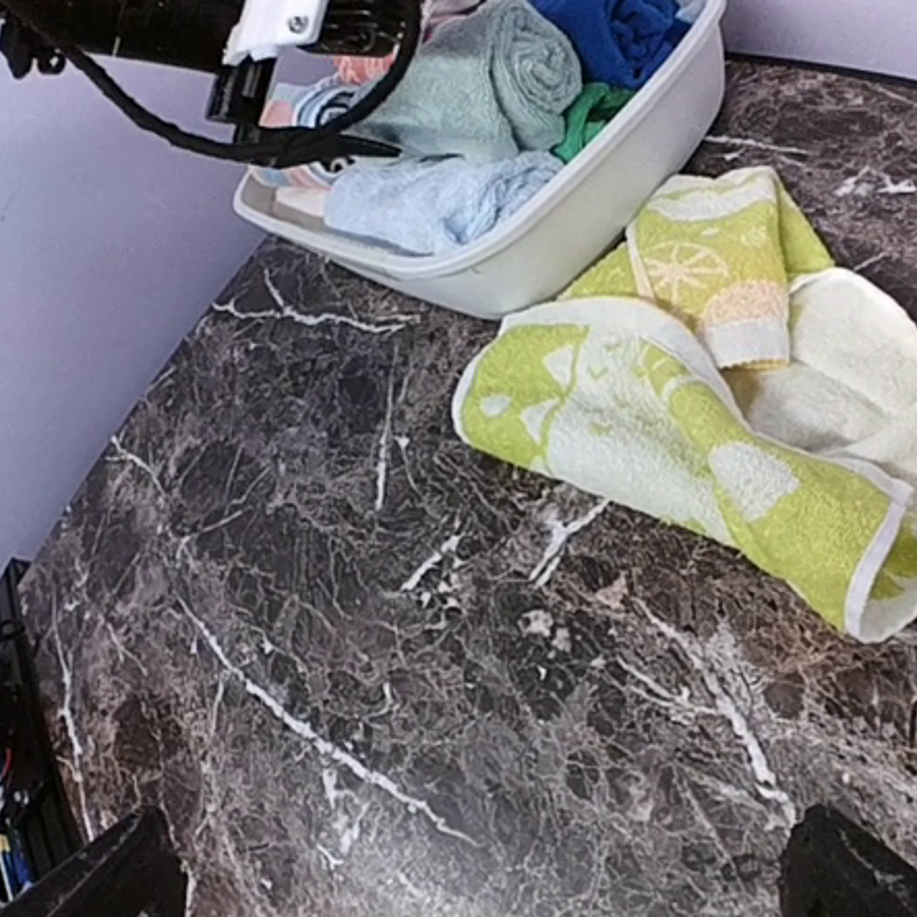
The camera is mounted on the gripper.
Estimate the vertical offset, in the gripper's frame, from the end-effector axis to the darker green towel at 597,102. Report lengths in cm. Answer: The gripper should go 13.1 centimeters up.
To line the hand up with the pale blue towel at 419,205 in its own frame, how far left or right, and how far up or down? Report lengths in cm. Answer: The sideways and vertical offset from the gripper's axis to the pale blue towel at 419,205 is 3.3 centimeters to the left and 7.5 centimeters up.
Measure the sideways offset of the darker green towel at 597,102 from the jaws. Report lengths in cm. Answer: 5.7 centimeters to the right or so.
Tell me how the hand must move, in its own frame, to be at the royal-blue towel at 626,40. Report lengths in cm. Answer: The gripper should go 7.1 centimeters to the right, 16.4 centimeters up and 30.1 centimeters forward.
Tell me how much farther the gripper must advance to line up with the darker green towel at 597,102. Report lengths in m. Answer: About 0.308 meters along the axis.
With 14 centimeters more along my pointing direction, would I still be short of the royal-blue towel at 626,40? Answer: Yes
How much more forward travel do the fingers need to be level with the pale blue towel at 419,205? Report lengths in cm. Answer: The pale blue towel at 419,205: 31.9 centimeters.
